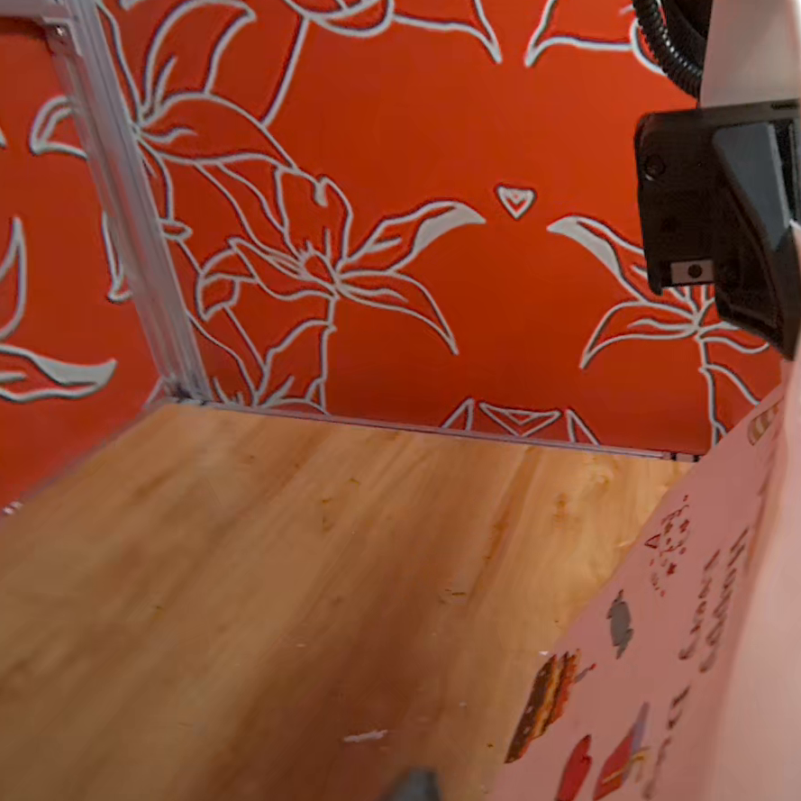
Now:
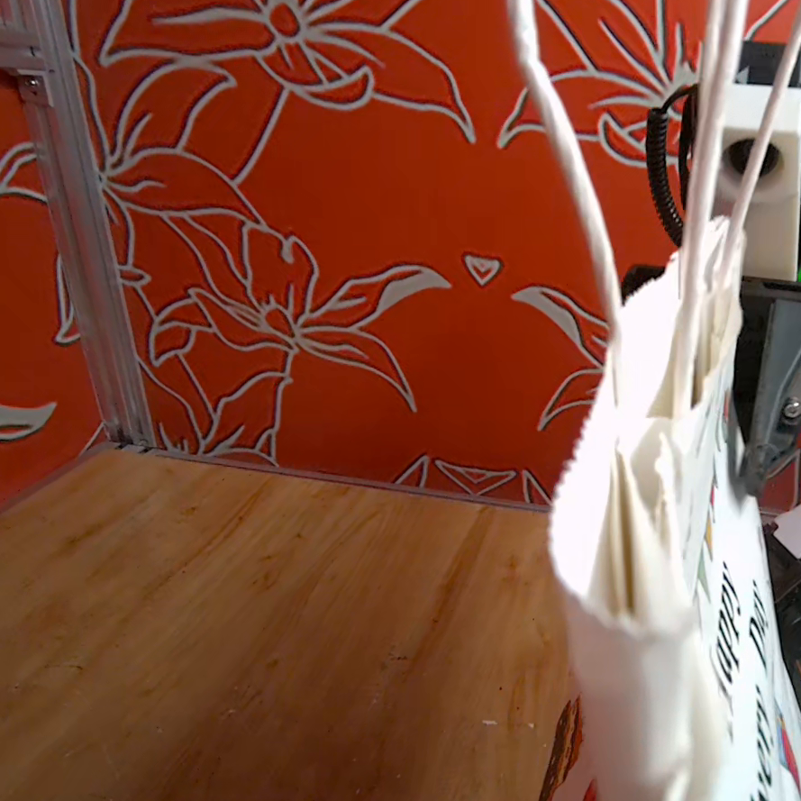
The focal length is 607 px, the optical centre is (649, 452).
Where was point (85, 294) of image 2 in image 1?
[131, 250]
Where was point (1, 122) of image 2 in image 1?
[33, 76]
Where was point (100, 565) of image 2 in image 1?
[169, 512]
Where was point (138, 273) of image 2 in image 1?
[179, 226]
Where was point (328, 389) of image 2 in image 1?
[371, 335]
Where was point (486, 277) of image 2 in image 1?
[521, 210]
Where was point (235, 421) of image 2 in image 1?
[285, 371]
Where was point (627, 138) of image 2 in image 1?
hidden
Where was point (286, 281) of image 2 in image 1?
[321, 226]
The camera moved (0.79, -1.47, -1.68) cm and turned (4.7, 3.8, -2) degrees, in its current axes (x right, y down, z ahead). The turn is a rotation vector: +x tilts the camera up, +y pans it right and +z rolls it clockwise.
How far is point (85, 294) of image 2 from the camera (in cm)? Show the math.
Same point in image 1: (131, 250)
Lens distortion: small, but non-square pixels can throw off triangulation
Depth ~ 70.4 cm
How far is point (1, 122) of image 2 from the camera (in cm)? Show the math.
Same point in image 1: (33, 76)
Lens distortion: small, but non-square pixels can throw off triangulation
Depth ~ 59.5 cm
